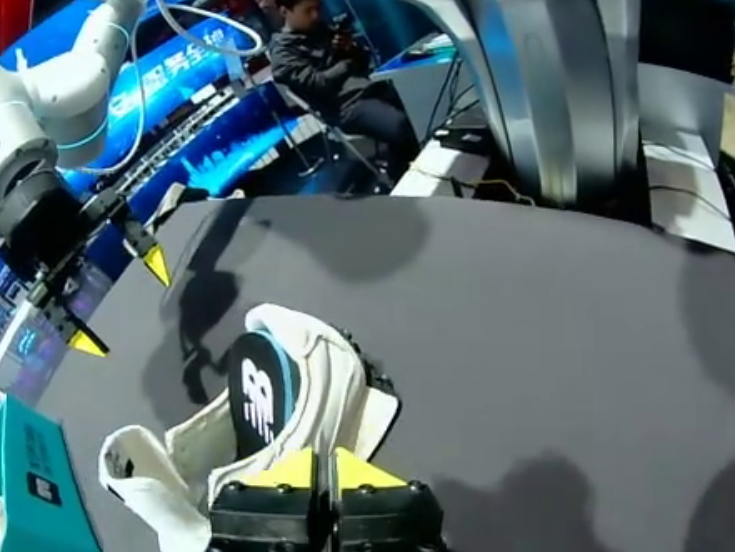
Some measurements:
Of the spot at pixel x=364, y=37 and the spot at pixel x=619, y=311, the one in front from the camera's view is the spot at pixel x=619, y=311.
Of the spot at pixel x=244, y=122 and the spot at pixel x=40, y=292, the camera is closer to the spot at pixel x=40, y=292.
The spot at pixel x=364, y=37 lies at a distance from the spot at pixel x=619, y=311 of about 2.06 m.
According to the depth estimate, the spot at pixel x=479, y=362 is 0.26 m from the camera.
